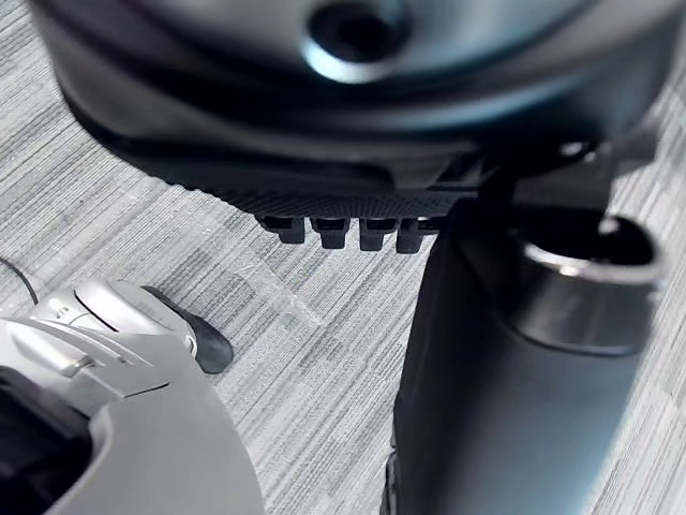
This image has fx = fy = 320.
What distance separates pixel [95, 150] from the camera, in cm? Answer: 54.1 cm
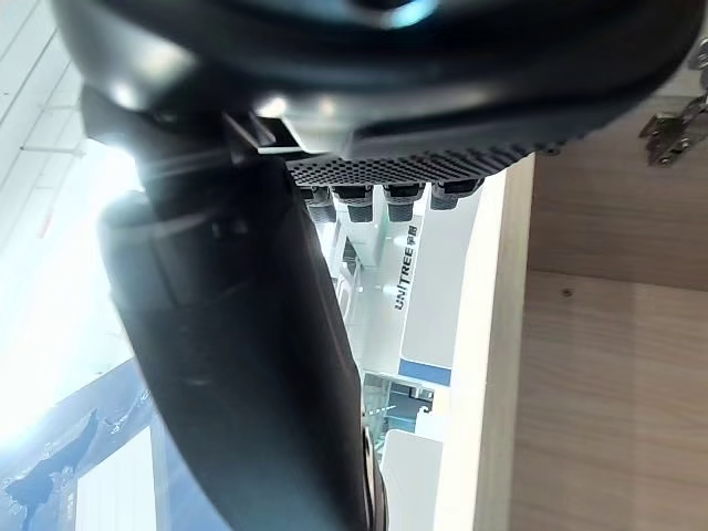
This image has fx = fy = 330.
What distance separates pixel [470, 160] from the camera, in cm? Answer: 7.4 cm
